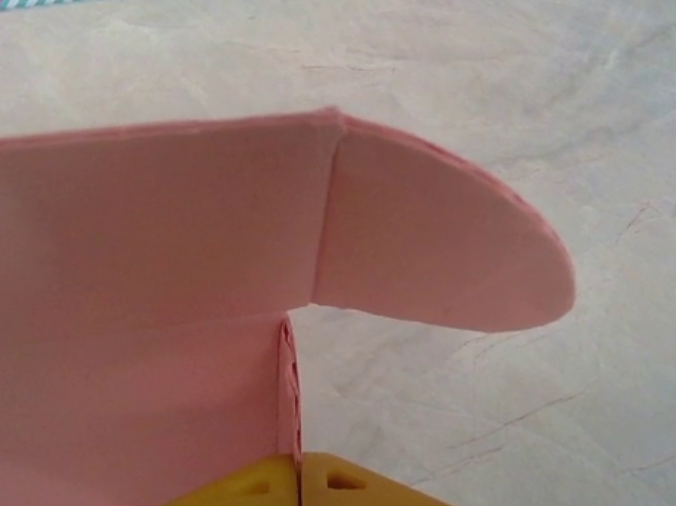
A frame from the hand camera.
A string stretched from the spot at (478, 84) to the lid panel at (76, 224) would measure 30.7 cm.
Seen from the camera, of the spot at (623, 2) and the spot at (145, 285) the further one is the spot at (623, 2).
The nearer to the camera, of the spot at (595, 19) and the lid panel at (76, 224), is the lid panel at (76, 224).
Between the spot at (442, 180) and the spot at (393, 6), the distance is 33.6 cm.
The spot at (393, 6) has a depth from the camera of 38.6 cm.
